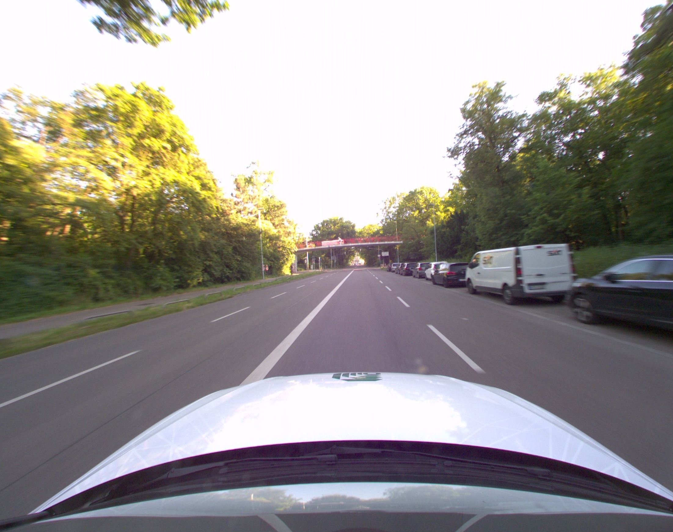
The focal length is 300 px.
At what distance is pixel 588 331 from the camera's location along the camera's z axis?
5.96 m

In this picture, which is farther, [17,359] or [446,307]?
[446,307]

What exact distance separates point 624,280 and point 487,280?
5820 millimetres

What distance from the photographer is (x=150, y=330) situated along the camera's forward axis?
8551mm

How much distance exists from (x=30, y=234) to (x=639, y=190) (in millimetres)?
26685

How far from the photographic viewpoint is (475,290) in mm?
13092

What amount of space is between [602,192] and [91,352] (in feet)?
99.5

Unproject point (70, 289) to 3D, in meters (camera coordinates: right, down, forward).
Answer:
(-11.27, 0.99, 13.33)

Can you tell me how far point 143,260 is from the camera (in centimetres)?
1973

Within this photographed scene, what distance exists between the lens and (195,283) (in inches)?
922

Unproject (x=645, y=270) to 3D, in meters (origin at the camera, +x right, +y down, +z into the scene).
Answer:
(5.61, 0.07, 5.05)

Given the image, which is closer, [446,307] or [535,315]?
[535,315]

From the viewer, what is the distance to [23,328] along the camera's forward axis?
9750 mm

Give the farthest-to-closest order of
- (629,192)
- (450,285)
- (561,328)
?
(450,285) → (629,192) → (561,328)

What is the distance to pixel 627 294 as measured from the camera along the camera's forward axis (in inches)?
213

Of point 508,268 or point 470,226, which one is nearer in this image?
point 508,268

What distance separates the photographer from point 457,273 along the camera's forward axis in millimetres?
16257

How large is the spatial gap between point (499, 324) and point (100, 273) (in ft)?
59.8

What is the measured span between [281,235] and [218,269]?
26.7 meters

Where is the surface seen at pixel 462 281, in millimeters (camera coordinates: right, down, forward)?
(7071, 862, 16146)

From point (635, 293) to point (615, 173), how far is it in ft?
51.8

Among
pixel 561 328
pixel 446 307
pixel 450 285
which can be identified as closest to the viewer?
pixel 561 328

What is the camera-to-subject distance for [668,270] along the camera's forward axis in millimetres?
4964
